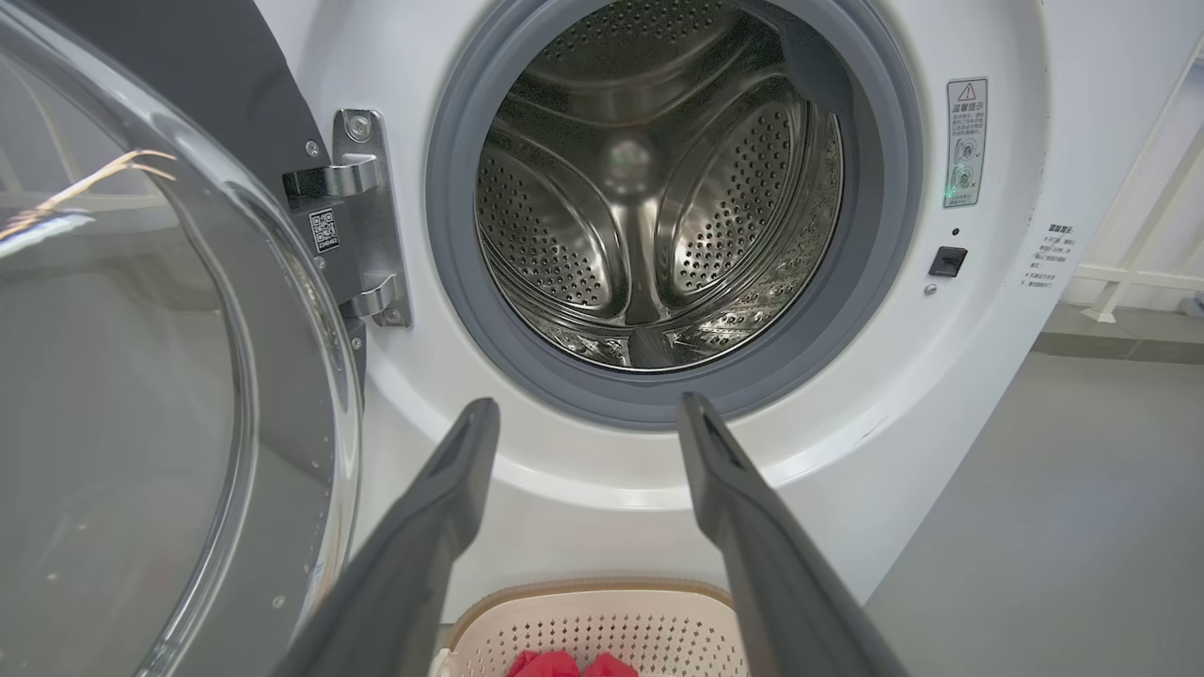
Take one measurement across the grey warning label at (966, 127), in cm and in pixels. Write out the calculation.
True span ≈ 7.7 cm
Edges: (963, 205), (968, 80)
Span in the image = √((968 − 963)² + (205 − 80)²) = 125 px
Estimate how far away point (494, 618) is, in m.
0.416
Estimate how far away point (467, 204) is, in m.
0.276
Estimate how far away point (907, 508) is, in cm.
42.7
